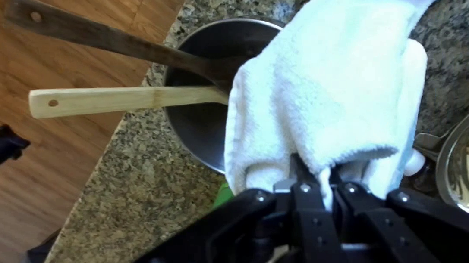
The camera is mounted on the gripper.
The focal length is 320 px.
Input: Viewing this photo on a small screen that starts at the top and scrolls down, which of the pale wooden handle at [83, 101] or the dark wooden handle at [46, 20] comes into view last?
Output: the pale wooden handle
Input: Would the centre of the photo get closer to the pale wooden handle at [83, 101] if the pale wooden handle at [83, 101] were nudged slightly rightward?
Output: yes
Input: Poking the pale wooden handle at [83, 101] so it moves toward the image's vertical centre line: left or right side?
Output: left
